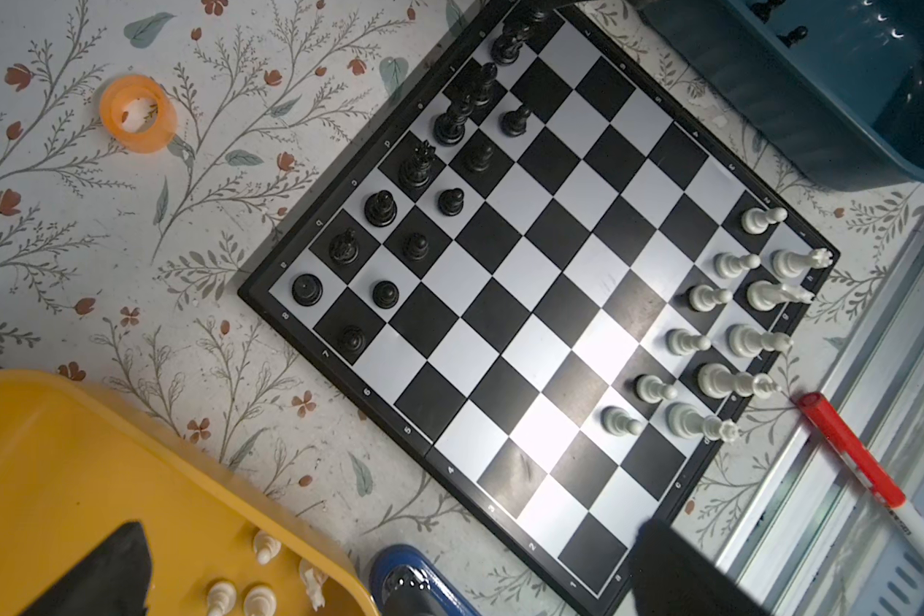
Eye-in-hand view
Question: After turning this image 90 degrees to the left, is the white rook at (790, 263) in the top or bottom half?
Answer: top

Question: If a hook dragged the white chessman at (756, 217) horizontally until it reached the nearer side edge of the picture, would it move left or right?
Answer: right

